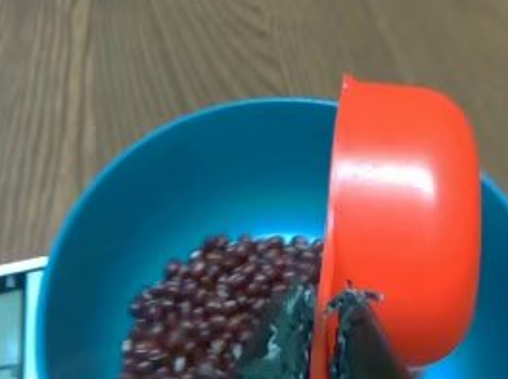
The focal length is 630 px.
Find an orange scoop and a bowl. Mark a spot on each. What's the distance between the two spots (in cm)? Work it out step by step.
Orange scoop: pixel (403, 234), depth ≈ 11.4 cm
Bowl: pixel (223, 173), depth ≈ 26.1 cm
Difference in the image plane ≈ 6.0 cm
Depth difference = 26.1 − 11.4 = 14.7 cm
Distance = √(difference in the image plane² + depth difference²) = √(6.0² + 14.7²) = 15.9 cm
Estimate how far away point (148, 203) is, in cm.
23.9
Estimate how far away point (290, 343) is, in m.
0.07
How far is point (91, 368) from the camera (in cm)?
20.4
